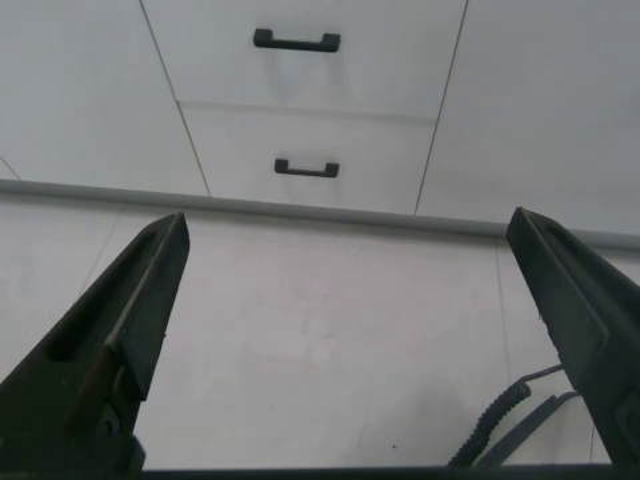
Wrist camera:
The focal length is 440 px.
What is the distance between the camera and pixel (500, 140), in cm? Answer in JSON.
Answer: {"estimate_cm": 60.7}
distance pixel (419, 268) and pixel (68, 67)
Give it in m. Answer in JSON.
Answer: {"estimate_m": 0.651}
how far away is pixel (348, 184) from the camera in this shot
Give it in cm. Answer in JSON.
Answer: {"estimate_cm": 72.3}
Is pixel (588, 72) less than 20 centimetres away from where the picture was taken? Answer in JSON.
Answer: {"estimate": false}
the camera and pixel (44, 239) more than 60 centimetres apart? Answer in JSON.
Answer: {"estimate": true}
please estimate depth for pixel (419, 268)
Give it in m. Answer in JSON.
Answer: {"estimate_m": 0.822}
